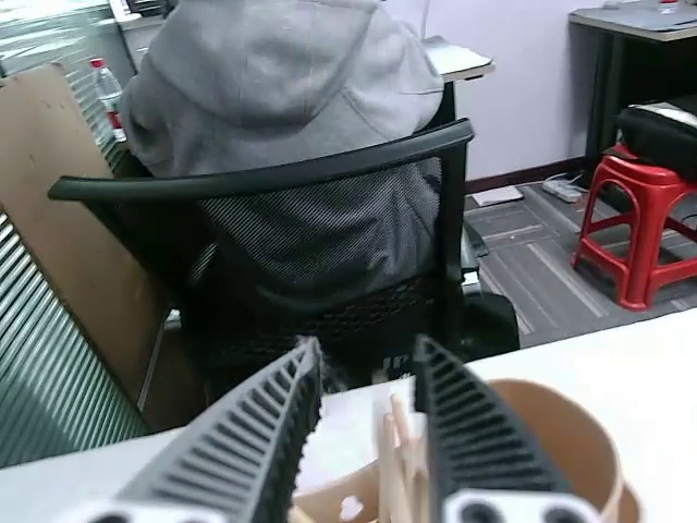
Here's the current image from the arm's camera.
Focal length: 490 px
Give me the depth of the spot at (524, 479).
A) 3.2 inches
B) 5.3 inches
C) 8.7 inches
A
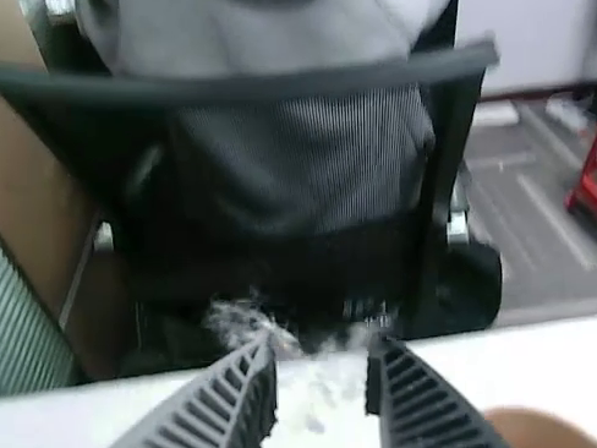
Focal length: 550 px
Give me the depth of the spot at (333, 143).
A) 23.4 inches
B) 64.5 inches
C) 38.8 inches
A
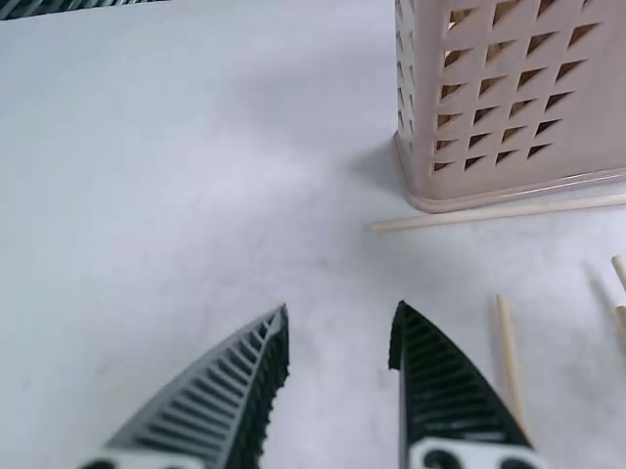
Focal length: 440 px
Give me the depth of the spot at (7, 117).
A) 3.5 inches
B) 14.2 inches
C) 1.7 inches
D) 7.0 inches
B
